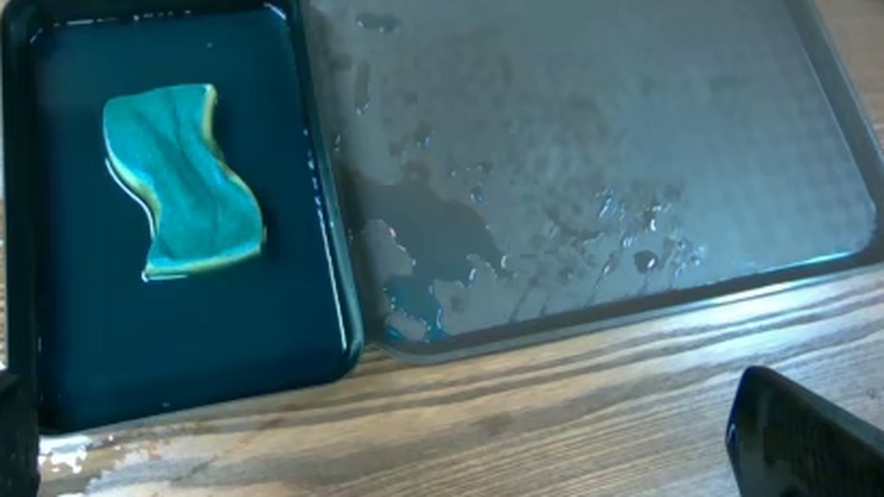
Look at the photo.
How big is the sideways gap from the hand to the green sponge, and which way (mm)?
Left 130 millimeters
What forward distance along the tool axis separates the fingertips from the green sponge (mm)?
Around 301 millimeters
